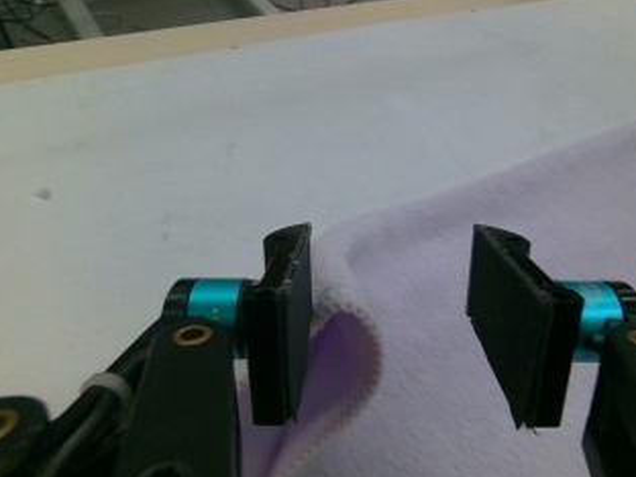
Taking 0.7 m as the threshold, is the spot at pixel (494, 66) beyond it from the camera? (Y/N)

N

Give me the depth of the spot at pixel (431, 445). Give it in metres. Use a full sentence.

From the viewpoint of this photo, the spot at pixel (431, 445) is 0.14 m away.

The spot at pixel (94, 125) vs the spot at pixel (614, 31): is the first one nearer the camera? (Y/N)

Y

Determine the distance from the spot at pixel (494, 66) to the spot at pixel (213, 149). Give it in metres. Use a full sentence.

The spot at pixel (494, 66) and the spot at pixel (213, 149) are 0.20 m apart.

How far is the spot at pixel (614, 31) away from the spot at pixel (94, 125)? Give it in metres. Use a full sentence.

The 3D distance between the spot at pixel (614, 31) and the spot at pixel (94, 125) comes to 0.39 m.

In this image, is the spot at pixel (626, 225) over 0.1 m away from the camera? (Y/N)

Y

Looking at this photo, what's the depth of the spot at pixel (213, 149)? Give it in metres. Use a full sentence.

From the viewpoint of this photo, the spot at pixel (213, 149) is 0.22 m away.

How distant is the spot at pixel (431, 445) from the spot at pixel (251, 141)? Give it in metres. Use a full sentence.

The spot at pixel (251, 141) and the spot at pixel (431, 445) sit about 0.16 m from each other.

